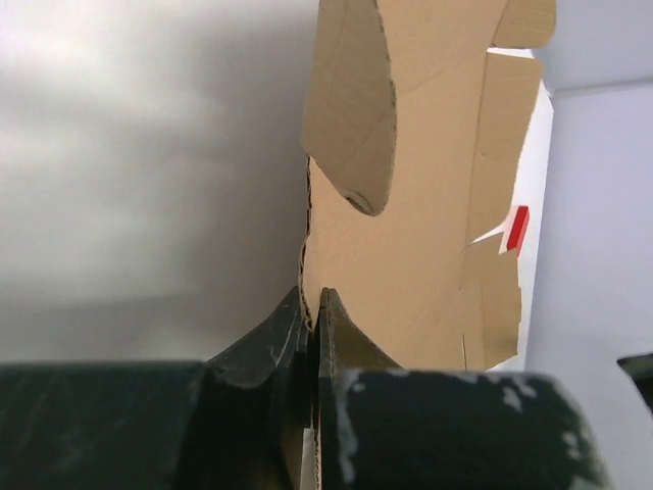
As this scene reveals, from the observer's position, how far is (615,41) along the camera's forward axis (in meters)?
0.64

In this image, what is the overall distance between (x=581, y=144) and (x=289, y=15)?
832 millimetres

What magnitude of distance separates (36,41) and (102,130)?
0.03 metres

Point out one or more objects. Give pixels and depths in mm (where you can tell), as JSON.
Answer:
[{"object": "paper box", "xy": [429, 226]}, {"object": "red block", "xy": [519, 228], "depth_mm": 619}]

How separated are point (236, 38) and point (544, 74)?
0.80 m

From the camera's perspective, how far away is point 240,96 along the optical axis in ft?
0.58

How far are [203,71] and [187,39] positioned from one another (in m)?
0.01

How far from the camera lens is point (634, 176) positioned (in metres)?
0.76

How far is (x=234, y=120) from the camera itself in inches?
6.93

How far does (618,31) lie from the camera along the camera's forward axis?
61.6 cm

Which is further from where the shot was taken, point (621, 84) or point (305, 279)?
point (621, 84)

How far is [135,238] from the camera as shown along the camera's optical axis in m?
0.15

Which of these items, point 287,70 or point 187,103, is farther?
point 287,70

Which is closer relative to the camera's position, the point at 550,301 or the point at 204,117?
the point at 204,117

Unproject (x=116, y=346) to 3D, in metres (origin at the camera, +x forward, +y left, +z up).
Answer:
(0.145, 0.078, -0.036)

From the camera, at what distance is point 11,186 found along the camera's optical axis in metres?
0.12

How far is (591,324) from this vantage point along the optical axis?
0.78m

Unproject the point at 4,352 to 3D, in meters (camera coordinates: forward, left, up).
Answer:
(0.118, 0.097, -0.031)
